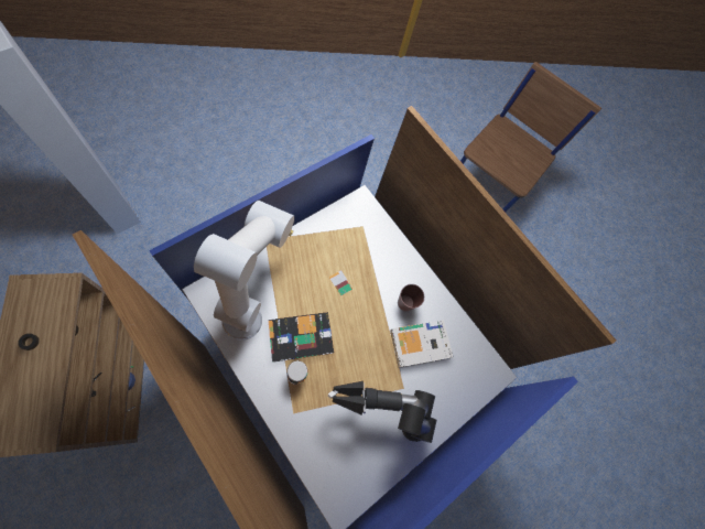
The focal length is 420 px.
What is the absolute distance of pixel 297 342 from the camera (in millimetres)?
1455

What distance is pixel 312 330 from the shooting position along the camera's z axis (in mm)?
1477

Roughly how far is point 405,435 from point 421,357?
0.871 ft

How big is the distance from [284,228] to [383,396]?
0.58 m

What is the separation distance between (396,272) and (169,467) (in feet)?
4.91

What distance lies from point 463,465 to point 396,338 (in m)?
0.45

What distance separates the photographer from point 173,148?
8.752ft

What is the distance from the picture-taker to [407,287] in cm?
151.3

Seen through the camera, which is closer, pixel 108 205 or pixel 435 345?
pixel 435 345

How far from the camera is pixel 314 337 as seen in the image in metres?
1.47

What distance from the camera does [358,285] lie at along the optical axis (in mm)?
1574

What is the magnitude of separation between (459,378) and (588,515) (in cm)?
147.2

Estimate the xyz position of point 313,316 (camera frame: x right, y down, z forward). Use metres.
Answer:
(-0.140, 0.188, 1.495)

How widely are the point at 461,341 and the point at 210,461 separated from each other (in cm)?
101.6

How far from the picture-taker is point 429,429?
1265 mm

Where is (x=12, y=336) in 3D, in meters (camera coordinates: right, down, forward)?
(-1.174, 0.249, 1.439)

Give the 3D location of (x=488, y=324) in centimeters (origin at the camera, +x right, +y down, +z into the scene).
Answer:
(56.3, 24.8, 172.4)

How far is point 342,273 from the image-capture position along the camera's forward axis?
1581 millimetres

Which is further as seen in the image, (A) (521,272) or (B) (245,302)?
(A) (521,272)

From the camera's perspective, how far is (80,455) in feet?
6.58

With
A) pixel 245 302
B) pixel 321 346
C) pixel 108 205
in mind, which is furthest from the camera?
pixel 108 205

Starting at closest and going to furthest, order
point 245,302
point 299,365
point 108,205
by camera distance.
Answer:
1. point 245,302
2. point 299,365
3. point 108,205

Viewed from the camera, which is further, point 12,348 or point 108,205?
point 108,205
